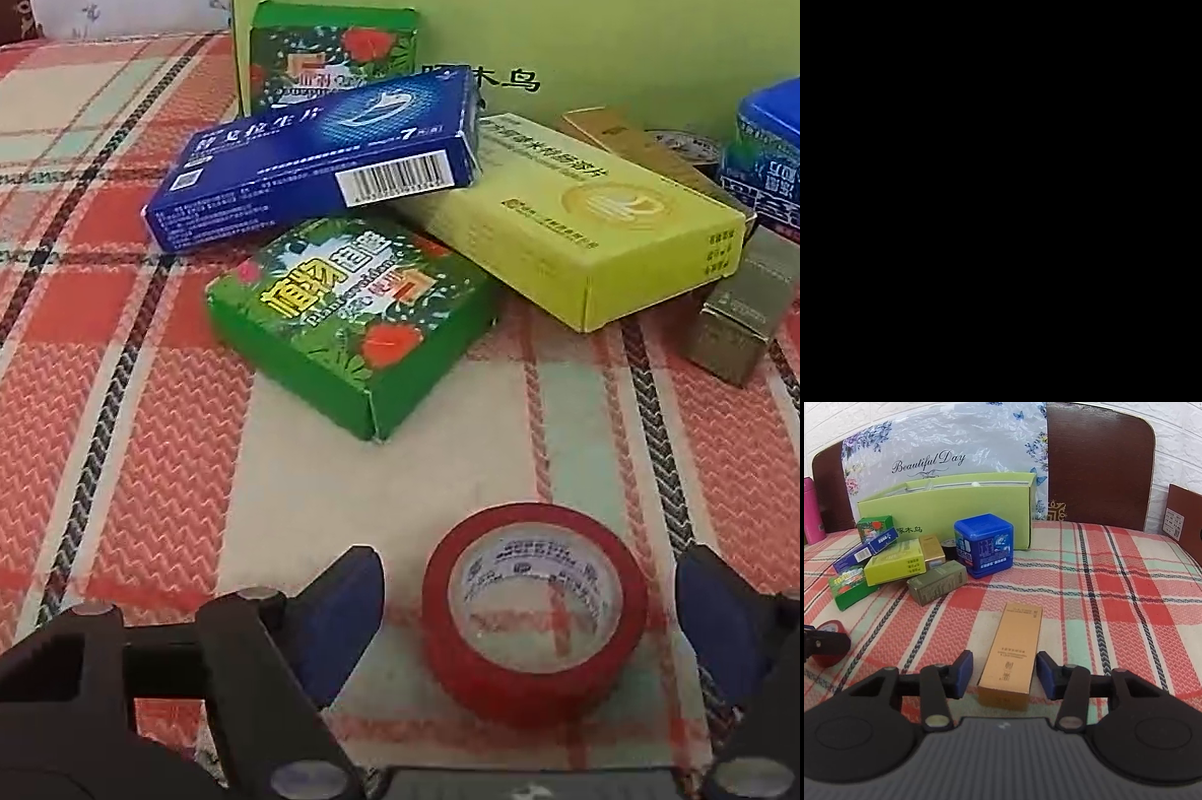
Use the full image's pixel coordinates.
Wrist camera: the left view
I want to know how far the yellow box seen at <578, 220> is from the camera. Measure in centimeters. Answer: around 19.8 cm
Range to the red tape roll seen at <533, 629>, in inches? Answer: around 6.2 in
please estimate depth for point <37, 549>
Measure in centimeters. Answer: around 17.5 cm
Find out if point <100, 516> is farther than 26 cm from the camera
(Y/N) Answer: N
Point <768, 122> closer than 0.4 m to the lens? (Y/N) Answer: Y
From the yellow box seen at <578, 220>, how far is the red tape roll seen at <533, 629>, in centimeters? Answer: around 10.9 cm
